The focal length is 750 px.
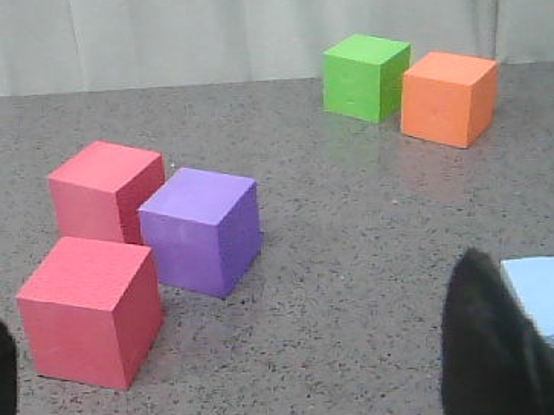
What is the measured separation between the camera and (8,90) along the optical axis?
0.813 meters

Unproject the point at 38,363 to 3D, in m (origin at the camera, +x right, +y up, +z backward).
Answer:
(-0.141, -0.093, -0.444)

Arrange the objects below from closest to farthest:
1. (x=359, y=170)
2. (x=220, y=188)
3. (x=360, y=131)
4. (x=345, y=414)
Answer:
(x=345, y=414)
(x=220, y=188)
(x=359, y=170)
(x=360, y=131)

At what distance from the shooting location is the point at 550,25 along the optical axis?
0.778 m

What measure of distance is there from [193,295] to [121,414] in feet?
0.347

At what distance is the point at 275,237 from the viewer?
0.558 m

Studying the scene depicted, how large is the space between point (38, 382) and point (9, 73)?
459 mm

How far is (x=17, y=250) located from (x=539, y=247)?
0.380 metres

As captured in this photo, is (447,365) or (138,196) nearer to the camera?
(447,365)

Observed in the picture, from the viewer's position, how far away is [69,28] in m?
0.774

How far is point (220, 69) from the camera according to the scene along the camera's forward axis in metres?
0.803

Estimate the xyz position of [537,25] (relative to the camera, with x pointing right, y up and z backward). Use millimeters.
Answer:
(267, 187, -778)

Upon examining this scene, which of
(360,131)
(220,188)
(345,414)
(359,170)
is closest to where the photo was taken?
(345,414)

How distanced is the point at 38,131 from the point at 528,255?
1.551ft

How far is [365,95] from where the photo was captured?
69.7 centimetres

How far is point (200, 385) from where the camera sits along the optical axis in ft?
1.437

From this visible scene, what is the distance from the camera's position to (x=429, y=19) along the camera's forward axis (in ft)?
2.547

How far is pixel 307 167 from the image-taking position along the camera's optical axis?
644mm

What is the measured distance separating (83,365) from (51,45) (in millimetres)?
457

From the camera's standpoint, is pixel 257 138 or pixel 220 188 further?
pixel 257 138

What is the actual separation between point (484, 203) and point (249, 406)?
0.858ft

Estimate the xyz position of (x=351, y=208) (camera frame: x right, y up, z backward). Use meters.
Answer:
(0.058, 0.000, -0.586)

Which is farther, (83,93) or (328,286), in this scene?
(83,93)
